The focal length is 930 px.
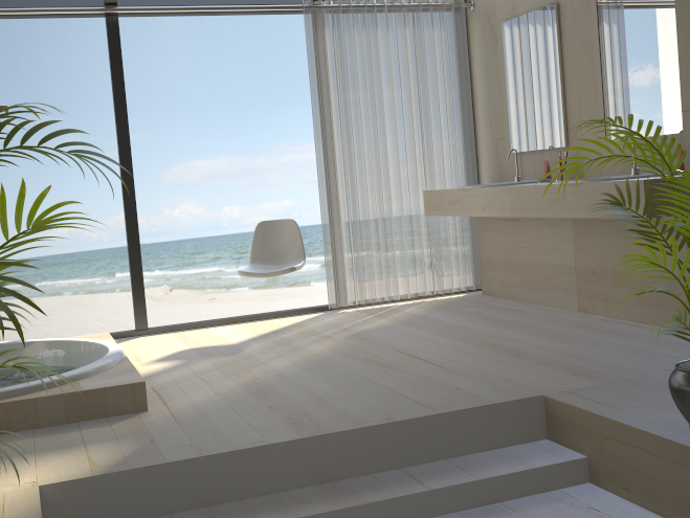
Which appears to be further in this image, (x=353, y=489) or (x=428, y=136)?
(x=428, y=136)

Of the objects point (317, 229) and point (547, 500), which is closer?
point (547, 500)

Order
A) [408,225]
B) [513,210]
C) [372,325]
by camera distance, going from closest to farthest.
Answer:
1. [513,210]
2. [372,325]
3. [408,225]

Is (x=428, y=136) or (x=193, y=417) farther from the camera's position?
(x=428, y=136)

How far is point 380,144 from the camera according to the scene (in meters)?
6.39

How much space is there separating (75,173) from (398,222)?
10518mm

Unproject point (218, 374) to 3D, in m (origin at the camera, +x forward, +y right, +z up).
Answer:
(4.52, -0.61, -0.56)

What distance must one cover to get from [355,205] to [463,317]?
3.92 feet

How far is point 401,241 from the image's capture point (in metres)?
6.44

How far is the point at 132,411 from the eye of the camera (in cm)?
384

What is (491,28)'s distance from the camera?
6.31 meters

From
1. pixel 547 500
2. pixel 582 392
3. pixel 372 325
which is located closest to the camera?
pixel 547 500

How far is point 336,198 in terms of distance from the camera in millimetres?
6263

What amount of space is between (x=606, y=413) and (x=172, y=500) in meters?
1.50

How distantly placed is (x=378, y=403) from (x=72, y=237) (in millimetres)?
12994

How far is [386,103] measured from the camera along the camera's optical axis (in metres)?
6.38

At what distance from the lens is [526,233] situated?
5920 mm

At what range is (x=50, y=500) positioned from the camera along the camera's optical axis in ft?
9.73

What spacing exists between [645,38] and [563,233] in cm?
126

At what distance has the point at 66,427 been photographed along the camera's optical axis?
370cm

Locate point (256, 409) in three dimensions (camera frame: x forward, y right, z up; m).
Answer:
(3.72, -0.35, -0.60)

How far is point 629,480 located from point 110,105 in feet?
46.1

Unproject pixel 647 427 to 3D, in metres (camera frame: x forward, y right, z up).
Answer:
(3.01, 0.98, -0.55)
